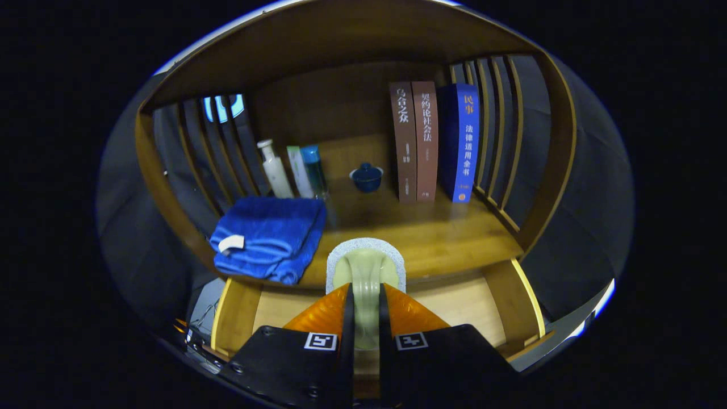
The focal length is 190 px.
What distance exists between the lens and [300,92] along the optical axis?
0.38 metres

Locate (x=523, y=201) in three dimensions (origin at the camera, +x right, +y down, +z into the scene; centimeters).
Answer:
(73.7, -5.7, 64.8)

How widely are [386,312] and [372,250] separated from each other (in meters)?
0.08

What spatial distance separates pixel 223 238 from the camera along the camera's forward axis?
0.812 ft

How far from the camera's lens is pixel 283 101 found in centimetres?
39.0

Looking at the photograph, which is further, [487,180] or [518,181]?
[518,181]

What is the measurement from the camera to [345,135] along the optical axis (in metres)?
0.47

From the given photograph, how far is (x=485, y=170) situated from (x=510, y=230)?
189 mm

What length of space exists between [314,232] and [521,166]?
885 millimetres

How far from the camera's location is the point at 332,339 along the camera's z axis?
6.1 cm

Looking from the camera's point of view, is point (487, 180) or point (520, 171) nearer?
point (487, 180)

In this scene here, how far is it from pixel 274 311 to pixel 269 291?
2.46 inches

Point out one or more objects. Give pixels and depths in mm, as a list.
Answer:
- small blue lidded cup (367, 176): 413 mm
- wooden countertop (449, 238): 291 mm
- wooden drawer (233, 317): 224 mm
- folded blue towel (267, 235): 257 mm
- white bottle (274, 170): 398 mm

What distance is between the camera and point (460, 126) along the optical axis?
266 mm

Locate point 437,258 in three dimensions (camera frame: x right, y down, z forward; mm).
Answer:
(106, 82, 262)

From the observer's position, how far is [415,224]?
0.33 meters

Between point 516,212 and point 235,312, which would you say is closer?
point 235,312

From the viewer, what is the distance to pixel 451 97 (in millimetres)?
249
